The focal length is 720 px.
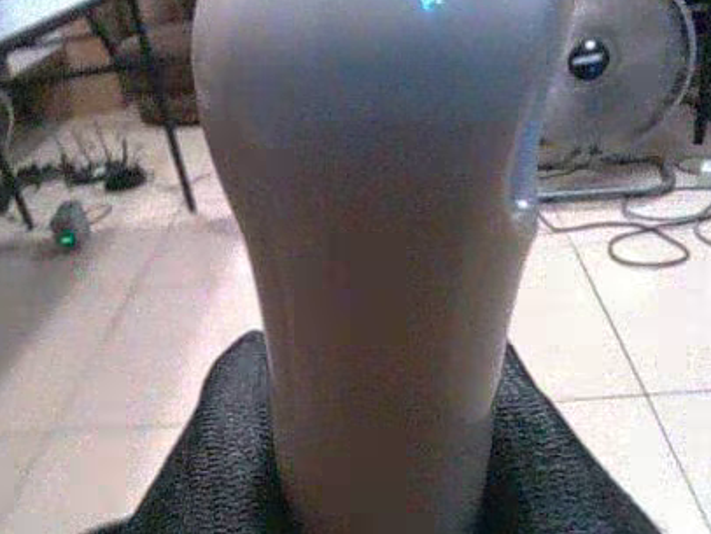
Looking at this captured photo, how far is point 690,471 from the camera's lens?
0.98 metres

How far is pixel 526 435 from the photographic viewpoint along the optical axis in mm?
68

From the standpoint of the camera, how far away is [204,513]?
57 millimetres

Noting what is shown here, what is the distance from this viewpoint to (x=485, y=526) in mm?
67

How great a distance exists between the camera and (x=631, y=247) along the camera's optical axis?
150.9 centimetres

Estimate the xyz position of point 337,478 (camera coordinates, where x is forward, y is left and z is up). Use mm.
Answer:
(57, 2, -17)

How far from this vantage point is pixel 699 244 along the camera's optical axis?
148.5 centimetres

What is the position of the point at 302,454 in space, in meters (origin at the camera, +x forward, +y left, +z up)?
(0.058, 0.004, -0.015)

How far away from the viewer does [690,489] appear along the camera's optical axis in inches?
37.57

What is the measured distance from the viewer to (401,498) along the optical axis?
0.06m

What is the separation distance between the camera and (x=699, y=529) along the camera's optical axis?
90.1 centimetres
